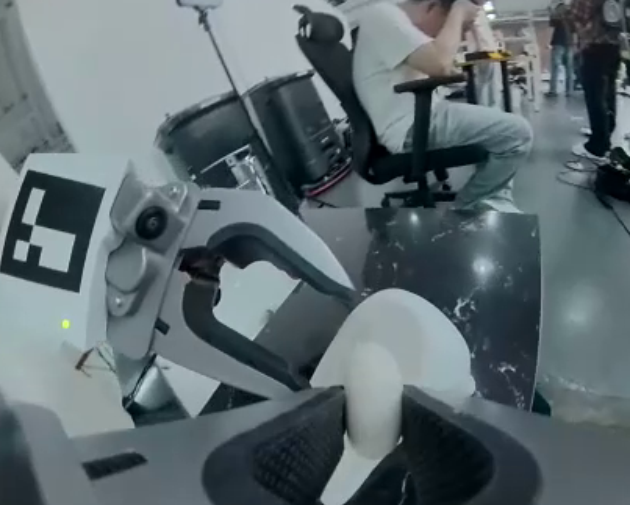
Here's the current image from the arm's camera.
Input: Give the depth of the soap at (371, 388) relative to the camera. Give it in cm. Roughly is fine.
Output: 10 cm.
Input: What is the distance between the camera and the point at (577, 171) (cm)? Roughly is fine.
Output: 90 cm.
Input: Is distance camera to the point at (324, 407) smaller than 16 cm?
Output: Yes.
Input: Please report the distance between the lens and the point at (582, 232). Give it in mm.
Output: 647 mm.
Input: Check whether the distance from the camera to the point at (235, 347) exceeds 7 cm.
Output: Yes.
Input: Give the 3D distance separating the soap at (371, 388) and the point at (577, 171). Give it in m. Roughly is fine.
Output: 1.90 m.
